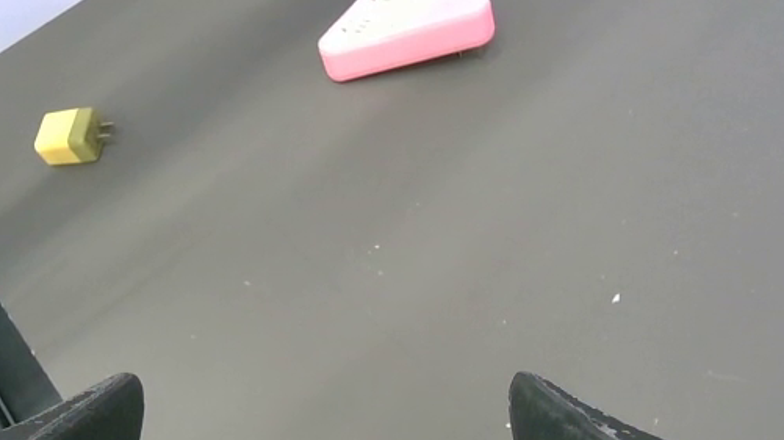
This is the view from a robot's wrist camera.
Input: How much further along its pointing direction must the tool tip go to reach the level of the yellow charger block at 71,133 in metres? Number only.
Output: 0.336
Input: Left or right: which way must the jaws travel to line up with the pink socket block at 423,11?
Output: right
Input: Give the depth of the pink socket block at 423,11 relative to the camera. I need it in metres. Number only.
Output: 0.468
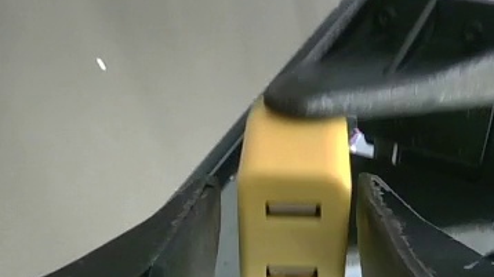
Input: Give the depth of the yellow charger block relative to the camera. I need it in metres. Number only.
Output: 0.118
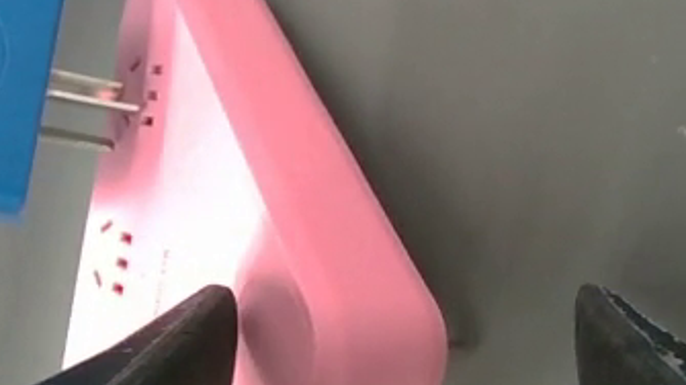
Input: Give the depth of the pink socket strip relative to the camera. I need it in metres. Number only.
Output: 0.162
